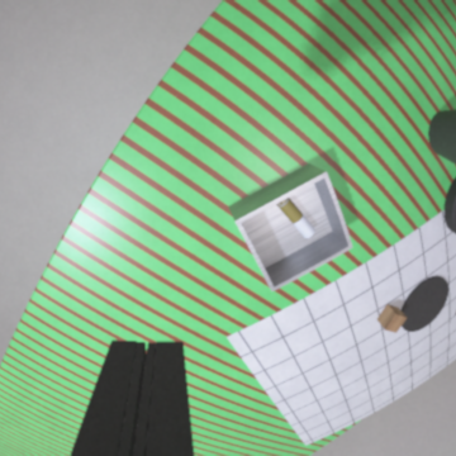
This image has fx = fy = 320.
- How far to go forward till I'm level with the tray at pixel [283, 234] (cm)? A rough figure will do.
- 23 centimeters
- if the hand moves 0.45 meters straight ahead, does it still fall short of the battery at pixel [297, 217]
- no
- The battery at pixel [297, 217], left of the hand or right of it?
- right
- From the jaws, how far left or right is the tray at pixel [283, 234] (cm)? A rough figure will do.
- right: 11 centimeters
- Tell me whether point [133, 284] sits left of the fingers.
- yes
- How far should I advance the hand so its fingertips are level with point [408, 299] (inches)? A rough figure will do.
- 9 inches
